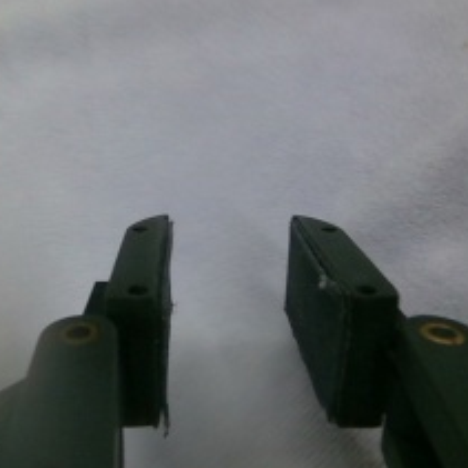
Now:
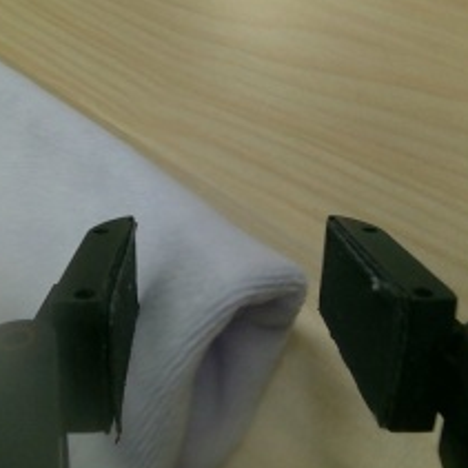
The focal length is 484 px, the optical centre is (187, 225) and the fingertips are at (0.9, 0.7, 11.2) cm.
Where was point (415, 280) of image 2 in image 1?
out of view
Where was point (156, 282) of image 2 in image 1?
[453, 180]
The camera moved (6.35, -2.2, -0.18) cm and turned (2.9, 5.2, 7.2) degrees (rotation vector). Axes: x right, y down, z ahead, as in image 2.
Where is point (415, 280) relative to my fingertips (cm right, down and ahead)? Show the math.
Same point in image 1: out of view, so can't triangulate
Depth by eye ≈ 7.5 cm
Right of the camera = (x − centre x) × depth / focal length = (415 − 187) × 7.5 / 484 = 3.5 cm
Down from the camera = (y − centre y) × depth / focal length = (280 − 225) × 7.5 / 484 = 0.9 cm
Offset = (right, down, depth) − fingertips = (3.5, 0.9, 7.5) − (0.9, 0.7, 11.2) = (2.6, 0.2, -3.7) cm
Between the fingers? maybe
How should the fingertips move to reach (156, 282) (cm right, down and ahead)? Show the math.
Same point in image 1: (453, 180)
Lens distortion: small
Corrected for the turn = (453, 180) rotated by (-2.9, -5.2, -7.2) degrees = (392, 177)
Disparity in x = 392 − 156 = 236 px
Pixels from centre = 392 − 187 = 205 px
Depth = (focal length × move right − pixels from centre × move ahead) / disparity = (484 × 6.35 − 205 × (-0.18)) / 236 = (3073.4 − (-36.9)) / 236 = 3110.3 / 236 = 13.2 cm
Right of the camera = (x − centre x) × depth / focal length = (156 − 187) × 13.2 / 484 = -0.8 cm
Down from the camera = (y − centre y) × depth / focal length = (282 − 225) × 13.2 / 484 = 1.6 cm
Offset = (right, down, depth) − fingertips = (-0.8, 1.6, 13.2) − (0.9, 0.7, 11.2) = (-1.7, 0.9, 2.0) cm
Between the fingers? no
